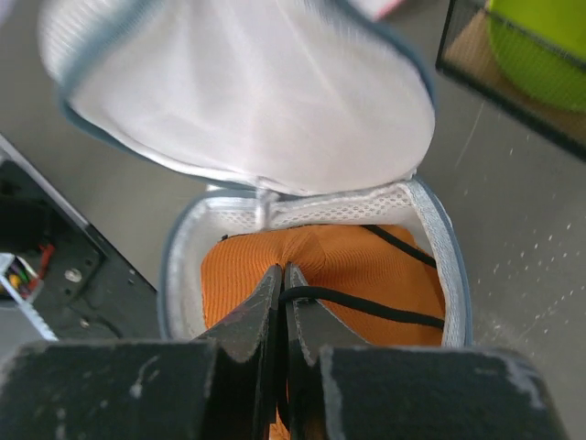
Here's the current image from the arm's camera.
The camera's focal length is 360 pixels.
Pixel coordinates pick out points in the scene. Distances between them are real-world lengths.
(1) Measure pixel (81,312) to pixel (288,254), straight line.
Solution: About 33.4 cm.
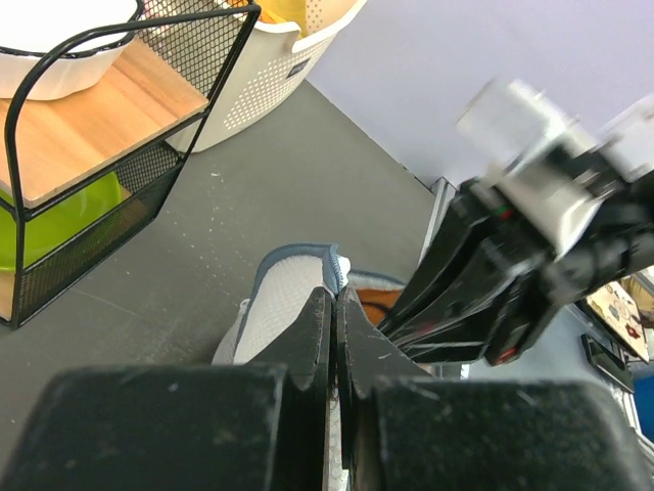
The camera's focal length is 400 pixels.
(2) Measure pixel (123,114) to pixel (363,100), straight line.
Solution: About 56.5 cm.
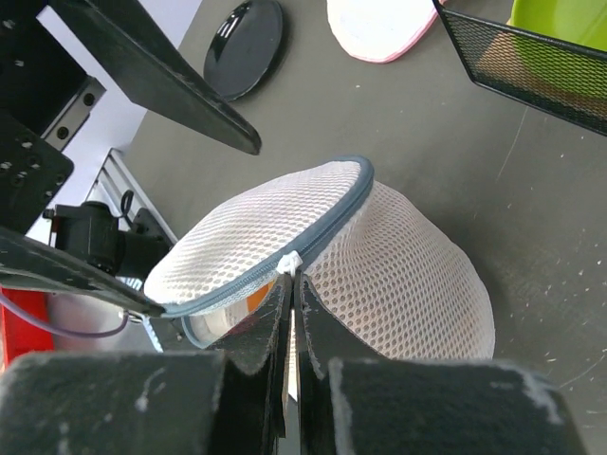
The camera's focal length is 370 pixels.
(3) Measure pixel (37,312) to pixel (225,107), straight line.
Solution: About 76.9 cm.
